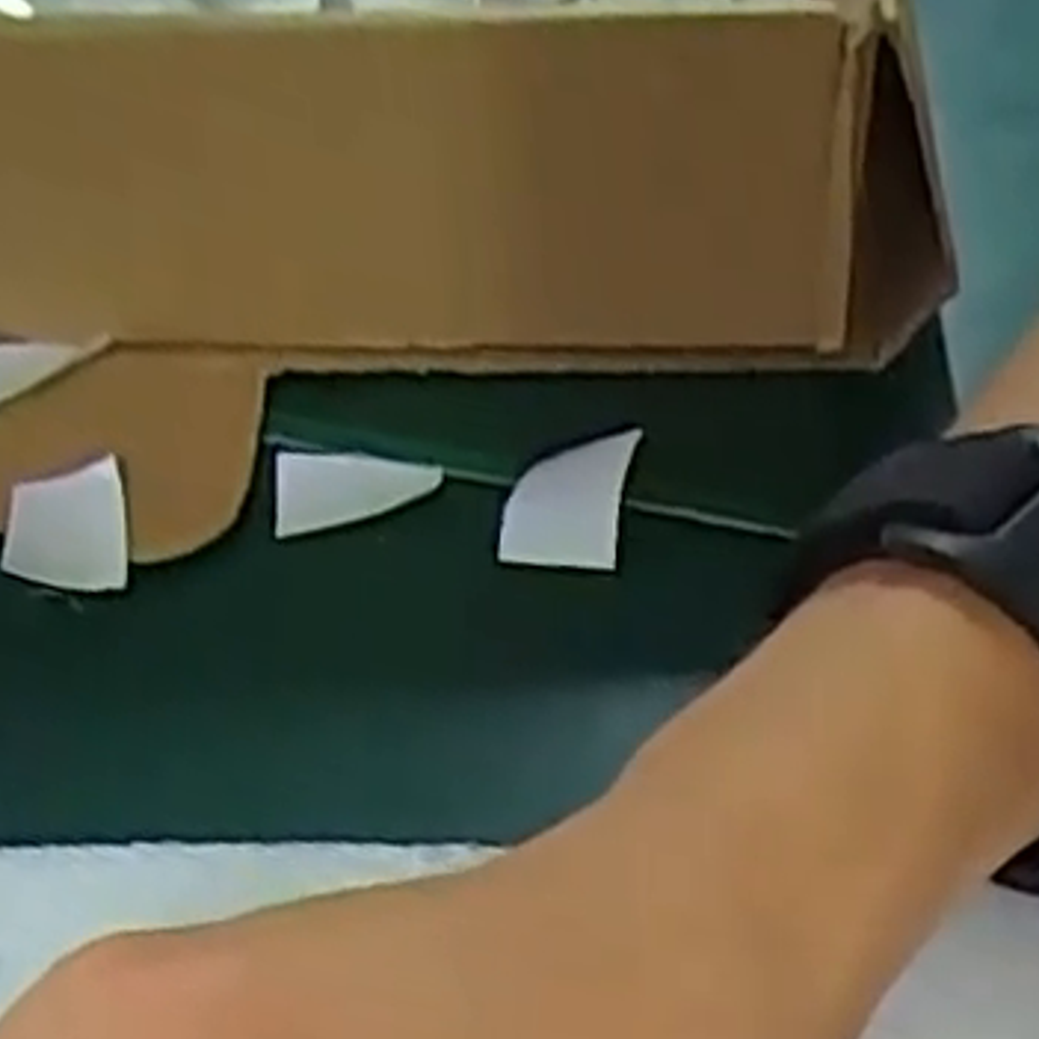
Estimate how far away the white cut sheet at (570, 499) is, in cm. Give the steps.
Edge pixels: (499, 561), (642, 432)
Real size: about 3.5 cm
Apparent size = sqrt((642 - 499)^2 + (561 - 432)^2) = 193 px
Focal length: about 1830 px
Depth = focal length * real size / apparent size = 1830 * 3.5 / 193 = 33.2 cm
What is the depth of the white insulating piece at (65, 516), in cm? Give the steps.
Edge pixels: (96, 460), (96, 594)
Real size: about 2.4 cm
Apparent size = 594 - 460 = 134 px
Depth = focal length * real size / apparent size = 1830 * 2.4 / 134 = 32.8 cm
